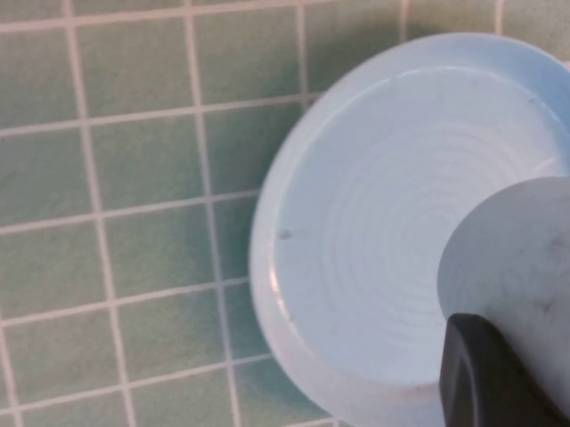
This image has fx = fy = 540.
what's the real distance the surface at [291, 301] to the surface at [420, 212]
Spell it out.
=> Three inches.
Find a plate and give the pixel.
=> [374, 222]
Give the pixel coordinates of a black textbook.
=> Not in view.
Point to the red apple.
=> No red apple in this image.
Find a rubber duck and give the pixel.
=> No rubber duck in view.
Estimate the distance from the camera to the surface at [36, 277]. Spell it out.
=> Ten inches.
